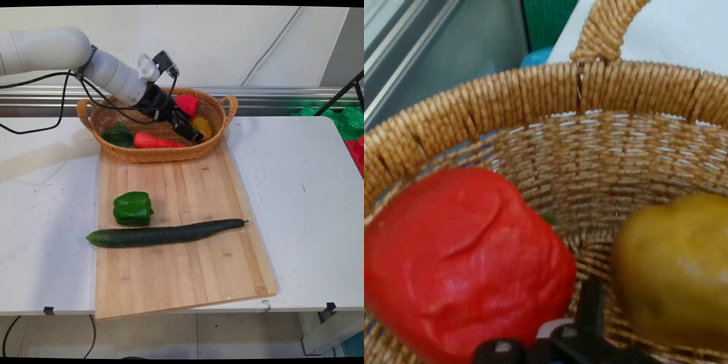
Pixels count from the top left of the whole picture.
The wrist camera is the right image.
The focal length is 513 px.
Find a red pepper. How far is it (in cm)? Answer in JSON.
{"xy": [462, 265], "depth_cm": 16.7}
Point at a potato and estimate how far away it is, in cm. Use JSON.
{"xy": [726, 269], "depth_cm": 18.3}
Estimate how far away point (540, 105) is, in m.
0.214
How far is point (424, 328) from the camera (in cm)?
16.3
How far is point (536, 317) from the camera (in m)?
0.177
